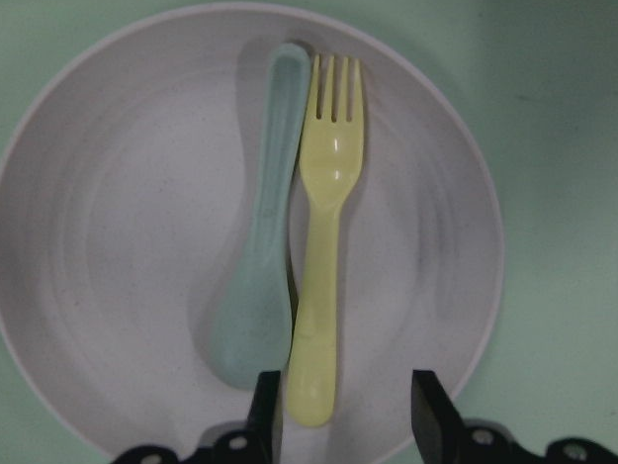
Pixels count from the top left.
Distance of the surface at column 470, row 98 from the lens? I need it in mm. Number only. 193
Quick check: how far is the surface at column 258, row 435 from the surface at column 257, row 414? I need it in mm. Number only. 11
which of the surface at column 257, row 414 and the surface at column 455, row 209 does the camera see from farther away surface at column 455, row 209
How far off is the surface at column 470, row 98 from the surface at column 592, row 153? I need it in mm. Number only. 62
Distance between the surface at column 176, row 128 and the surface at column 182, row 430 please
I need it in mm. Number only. 137
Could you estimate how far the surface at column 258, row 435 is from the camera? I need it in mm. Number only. 116
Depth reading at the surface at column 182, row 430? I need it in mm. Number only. 212
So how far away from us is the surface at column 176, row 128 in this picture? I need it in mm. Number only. 185
